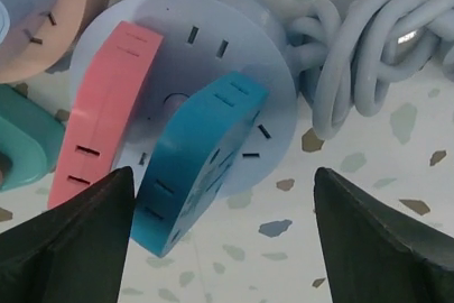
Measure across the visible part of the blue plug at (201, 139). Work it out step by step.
Physical size ≈ 6.7 cm
Endpoints: (145, 247), (237, 73)
Size in pixels = √((237 − 145)² + (247 − 73)²) = 197 px
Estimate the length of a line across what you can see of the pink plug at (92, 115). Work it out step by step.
Physical size ≈ 1.7 cm
Endpoints: (73, 108), (125, 129)
Size in pixels = √((125 − 73)² + (129 − 108)²) = 56 px
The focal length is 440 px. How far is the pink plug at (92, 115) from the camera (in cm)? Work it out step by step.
Distance from the camera = focal length × physical size ÷ size in pixels = 440 × 1.7 ÷ 56 = 13.4 cm
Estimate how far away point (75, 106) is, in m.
0.138
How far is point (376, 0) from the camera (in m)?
0.164
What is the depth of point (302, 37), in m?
0.185
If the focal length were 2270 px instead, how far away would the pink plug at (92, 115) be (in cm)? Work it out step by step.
Distance from the camera = focal length × physical size ÷ size in pixels = 2270 × 1.7 ÷ 56 = 68.9 cm
